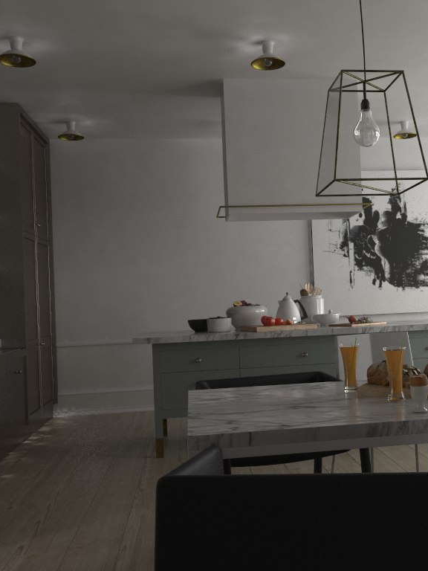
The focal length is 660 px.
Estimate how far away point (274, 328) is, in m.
4.125
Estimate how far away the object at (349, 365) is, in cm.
227.0
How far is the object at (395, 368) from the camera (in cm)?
203.5
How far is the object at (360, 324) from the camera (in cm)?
436.8
